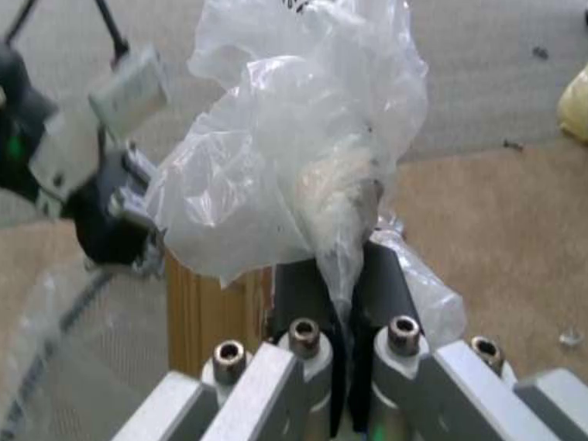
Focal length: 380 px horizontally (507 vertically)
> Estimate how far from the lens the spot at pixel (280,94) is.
11.6 cm.
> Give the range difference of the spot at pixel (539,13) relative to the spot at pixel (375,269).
134.8 cm.
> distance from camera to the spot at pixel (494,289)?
61.2 cm.
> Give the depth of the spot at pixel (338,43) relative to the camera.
11.8 cm.
